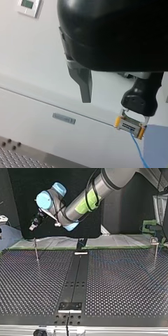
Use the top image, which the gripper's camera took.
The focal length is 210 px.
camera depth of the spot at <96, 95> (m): 1.22
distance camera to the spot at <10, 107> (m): 1.12
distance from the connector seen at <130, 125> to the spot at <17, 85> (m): 0.91
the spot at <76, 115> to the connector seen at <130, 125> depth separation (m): 0.65
